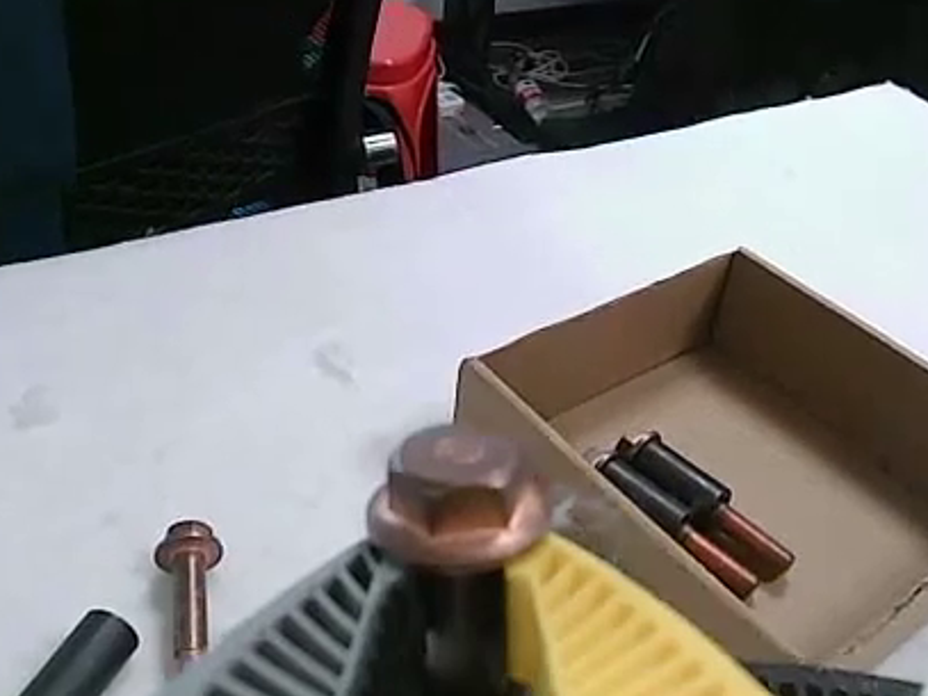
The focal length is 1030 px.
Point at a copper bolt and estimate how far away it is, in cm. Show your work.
Position in the image: (459, 507)
Edge pixels: (386, 486), (547, 518)
Span in the image = √((547 − 386)² + (518 − 486)²) = 164 px
Actual span ≈ 1.9 cm
Depth = focal length × actual span / span in the image = 1030 × 1.9 / 164 = 11.9 cm
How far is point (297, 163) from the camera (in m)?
0.93
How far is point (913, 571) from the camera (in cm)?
44.5
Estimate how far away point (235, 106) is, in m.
0.84
